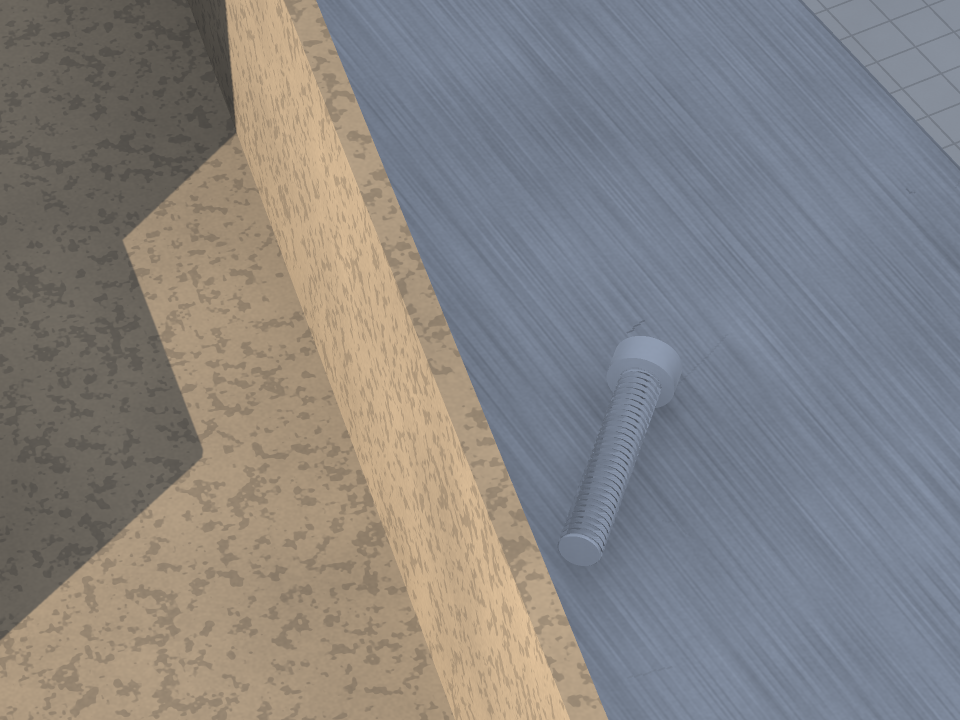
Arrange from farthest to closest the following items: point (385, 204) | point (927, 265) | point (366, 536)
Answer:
point (927, 265) → point (366, 536) → point (385, 204)

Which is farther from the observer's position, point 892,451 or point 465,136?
point 465,136

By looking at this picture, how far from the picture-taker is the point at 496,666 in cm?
62.3

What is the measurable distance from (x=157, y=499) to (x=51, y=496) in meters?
0.018

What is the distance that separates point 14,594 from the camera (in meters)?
0.689

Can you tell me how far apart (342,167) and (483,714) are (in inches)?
3.65

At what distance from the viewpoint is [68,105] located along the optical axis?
77.6 centimetres

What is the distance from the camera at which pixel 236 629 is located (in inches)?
26.90

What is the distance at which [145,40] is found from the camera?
0.789m

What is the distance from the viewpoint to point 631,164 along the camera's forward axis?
767mm

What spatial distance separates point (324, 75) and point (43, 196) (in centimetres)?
10.3

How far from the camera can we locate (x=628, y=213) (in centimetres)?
75.8

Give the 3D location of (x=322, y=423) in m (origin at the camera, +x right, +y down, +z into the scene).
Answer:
(-0.028, 0.011, 0.717)

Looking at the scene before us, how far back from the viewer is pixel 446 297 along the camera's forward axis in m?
0.743

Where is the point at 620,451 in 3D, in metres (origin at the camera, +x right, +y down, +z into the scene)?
(0.024, 0.016, 0.702)

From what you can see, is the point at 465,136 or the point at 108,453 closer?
the point at 108,453

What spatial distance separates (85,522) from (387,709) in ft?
0.220
